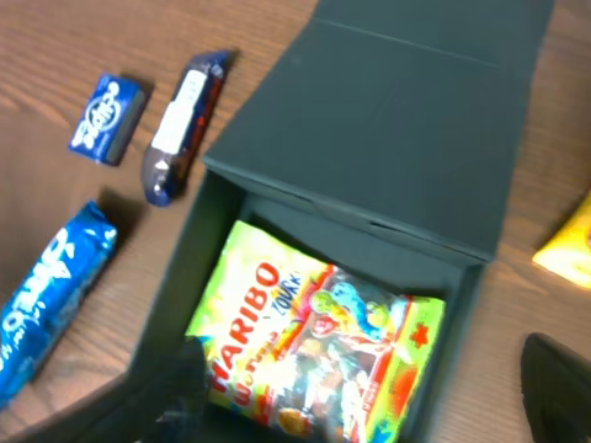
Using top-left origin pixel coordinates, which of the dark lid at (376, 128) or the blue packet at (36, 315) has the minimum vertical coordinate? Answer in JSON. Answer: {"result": "the dark lid"}
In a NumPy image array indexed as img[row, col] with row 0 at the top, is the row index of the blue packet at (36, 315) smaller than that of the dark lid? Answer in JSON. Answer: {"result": "no"}
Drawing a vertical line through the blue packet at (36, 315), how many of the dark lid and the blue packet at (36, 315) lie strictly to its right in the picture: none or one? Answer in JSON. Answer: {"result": "one"}
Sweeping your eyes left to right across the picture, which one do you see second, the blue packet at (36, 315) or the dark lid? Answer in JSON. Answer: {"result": "the dark lid"}
